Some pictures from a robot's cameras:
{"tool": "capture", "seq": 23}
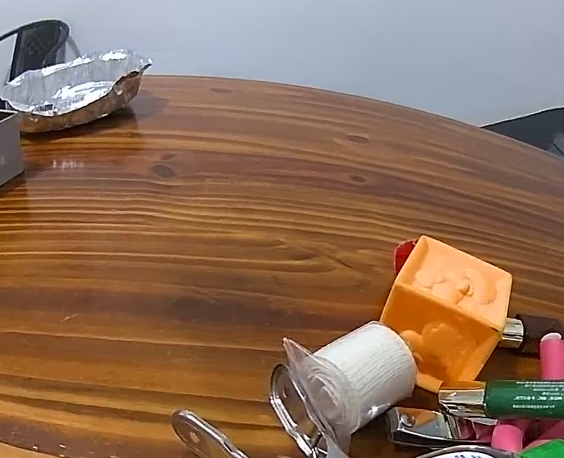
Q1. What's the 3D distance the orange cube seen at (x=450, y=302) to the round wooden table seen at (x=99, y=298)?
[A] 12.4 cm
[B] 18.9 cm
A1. [B] 18.9 cm

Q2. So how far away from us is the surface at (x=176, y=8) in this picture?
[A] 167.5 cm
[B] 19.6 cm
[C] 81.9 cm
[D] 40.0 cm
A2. [A] 167.5 cm

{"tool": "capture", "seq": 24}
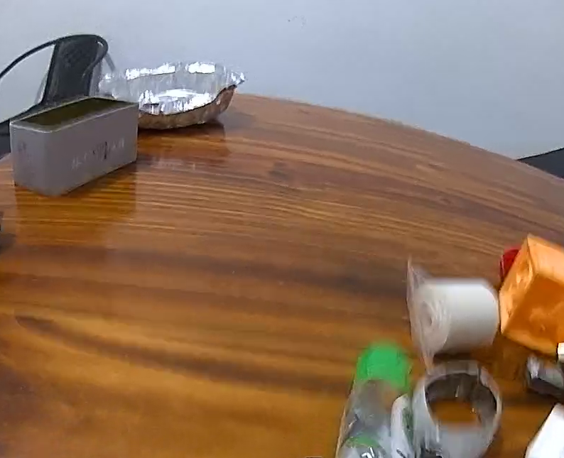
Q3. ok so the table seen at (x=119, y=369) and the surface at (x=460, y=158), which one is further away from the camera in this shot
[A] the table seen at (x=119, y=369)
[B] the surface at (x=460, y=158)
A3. [B] the surface at (x=460, y=158)

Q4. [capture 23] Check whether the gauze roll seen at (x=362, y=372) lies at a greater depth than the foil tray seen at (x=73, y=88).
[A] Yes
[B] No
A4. [B] No

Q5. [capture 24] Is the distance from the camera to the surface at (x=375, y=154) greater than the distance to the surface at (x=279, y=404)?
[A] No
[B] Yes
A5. [B] Yes

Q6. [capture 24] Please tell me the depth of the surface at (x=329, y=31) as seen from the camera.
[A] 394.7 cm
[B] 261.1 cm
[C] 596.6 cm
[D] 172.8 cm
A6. [D] 172.8 cm

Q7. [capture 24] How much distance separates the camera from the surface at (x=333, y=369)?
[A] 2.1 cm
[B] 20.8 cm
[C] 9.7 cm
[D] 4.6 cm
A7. [B] 20.8 cm

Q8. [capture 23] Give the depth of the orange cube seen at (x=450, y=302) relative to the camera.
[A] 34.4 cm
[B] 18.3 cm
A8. [B] 18.3 cm

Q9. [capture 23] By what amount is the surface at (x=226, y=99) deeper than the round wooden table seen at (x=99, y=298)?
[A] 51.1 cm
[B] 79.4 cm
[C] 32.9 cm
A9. [C] 32.9 cm

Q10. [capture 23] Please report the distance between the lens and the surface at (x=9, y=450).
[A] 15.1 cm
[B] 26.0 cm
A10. [A] 15.1 cm

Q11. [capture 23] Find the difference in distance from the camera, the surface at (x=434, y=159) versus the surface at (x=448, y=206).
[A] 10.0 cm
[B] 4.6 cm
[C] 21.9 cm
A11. [A] 10.0 cm

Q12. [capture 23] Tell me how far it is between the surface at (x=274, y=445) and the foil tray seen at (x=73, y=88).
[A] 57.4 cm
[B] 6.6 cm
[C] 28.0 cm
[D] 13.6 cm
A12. [A] 57.4 cm

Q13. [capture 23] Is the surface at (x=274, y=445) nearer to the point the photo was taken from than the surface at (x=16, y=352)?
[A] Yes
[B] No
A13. [A] Yes

